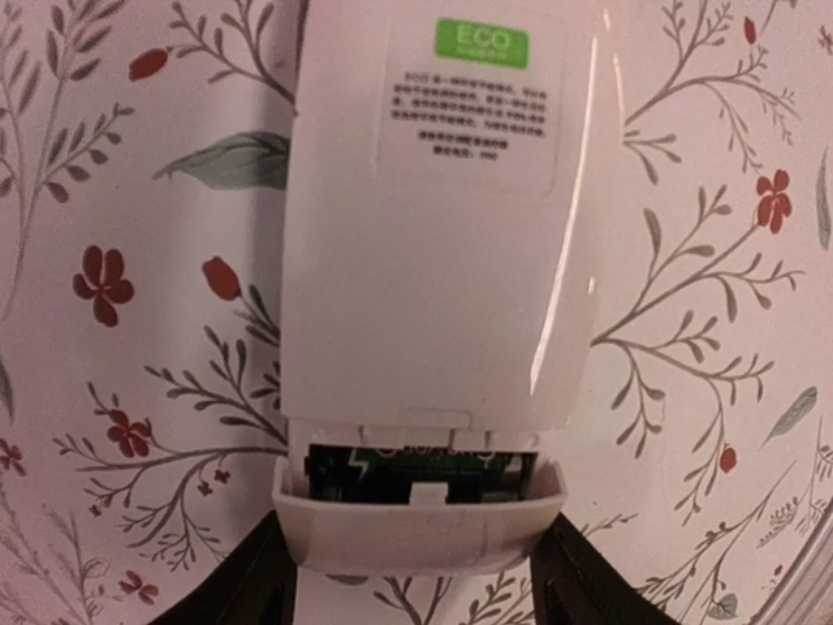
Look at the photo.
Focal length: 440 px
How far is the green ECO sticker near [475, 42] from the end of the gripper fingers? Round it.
Approx. 10 cm
